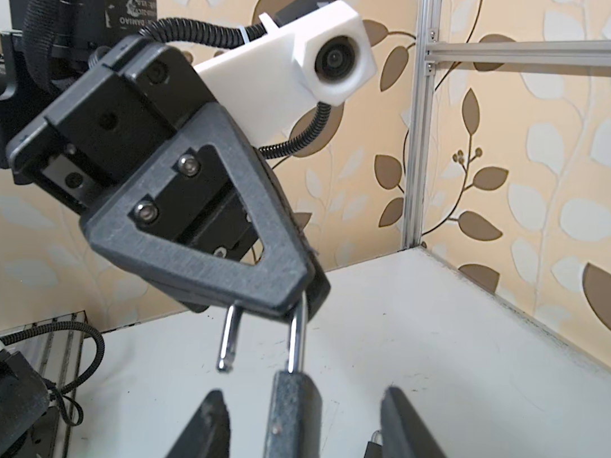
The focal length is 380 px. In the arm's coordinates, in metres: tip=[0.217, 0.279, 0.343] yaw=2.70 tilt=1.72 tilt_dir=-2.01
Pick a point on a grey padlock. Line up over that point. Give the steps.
Grey padlock: pixel (288, 449)
Spot straight below the gripper: (302, 409)
Error right in the image ≈ -0.002 m
Error up in the image ≈ -0.011 m
Image right, in the arm's axes = (cos(yaw), sin(yaw)) = (cos(2.70), sin(2.70)) = (-0.904, 0.427)
Image up, in the arm's axes = (-sin(yaw), cos(yaw)) = (-0.427, -0.904)
Move = error right · image right + error up · image up = -0.002 · (-0.904, 0.427) + (-0.011) · (-0.427, -0.904) = (0.007, 0.009) m
New position = tip + move = (0.217, 0.279) + (0.007, 0.009) = (0.224, 0.288) m
Length of the move = √(0.007² + 0.009²) = 0.011 m
Already lined up (within 0.02 m)? 0.011 < 0.02, so yes
